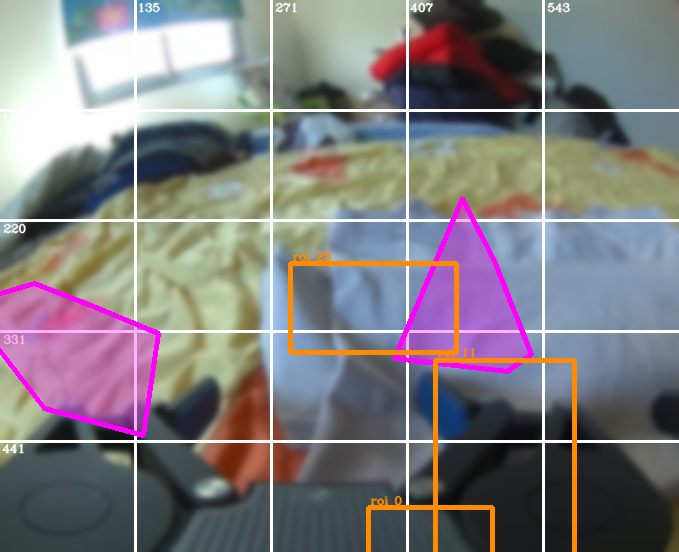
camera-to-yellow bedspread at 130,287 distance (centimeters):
27.4
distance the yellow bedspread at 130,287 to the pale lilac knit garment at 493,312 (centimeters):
27.7
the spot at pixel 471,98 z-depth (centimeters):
124.5
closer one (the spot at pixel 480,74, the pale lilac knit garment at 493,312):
pale lilac knit garment at 493,312
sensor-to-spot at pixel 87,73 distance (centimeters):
138.3
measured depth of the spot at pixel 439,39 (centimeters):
119.9
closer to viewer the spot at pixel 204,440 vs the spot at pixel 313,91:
spot at pixel 204,440
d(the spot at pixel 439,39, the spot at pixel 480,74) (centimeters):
21.7
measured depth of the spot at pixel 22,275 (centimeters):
41.5
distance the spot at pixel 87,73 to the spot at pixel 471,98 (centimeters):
193.0
